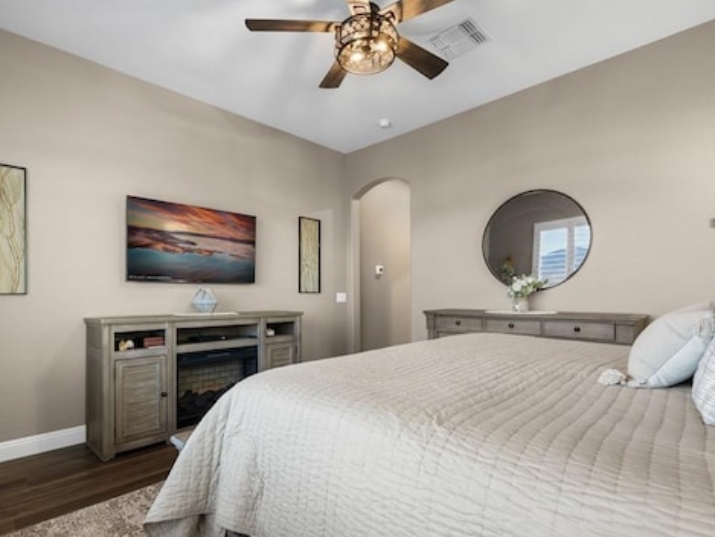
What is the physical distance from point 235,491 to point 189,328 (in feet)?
7.49

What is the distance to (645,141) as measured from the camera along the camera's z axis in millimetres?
2986

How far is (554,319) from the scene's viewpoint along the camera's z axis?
2.90 meters

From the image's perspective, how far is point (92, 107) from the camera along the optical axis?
2917 mm

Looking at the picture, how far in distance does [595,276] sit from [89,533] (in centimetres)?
363

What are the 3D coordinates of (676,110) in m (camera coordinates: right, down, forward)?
(2.22, -1.09, 2.88)

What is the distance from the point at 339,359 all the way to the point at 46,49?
3121mm

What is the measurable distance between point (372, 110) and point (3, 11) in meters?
2.79

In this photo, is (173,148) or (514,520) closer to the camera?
(514,520)

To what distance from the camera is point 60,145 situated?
2737 millimetres

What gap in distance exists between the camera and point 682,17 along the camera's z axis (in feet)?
8.97

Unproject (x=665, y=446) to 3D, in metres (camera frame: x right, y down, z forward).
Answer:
(0.59, 0.35, 0.76)

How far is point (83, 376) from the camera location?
2734 mm

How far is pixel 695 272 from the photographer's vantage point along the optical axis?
108 inches

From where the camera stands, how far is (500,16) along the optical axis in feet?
8.61

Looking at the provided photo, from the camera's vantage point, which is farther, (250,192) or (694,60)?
(250,192)

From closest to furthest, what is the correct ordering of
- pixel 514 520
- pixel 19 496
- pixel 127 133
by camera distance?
pixel 514 520
pixel 19 496
pixel 127 133

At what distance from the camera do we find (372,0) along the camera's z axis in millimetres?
2515

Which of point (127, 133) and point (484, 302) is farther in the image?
point (484, 302)

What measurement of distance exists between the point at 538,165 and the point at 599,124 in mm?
499

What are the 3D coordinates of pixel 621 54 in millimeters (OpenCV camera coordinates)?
(1968, -1597, 3093)

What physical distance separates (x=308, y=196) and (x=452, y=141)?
5.49 feet

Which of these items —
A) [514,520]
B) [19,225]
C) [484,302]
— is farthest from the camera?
[484,302]
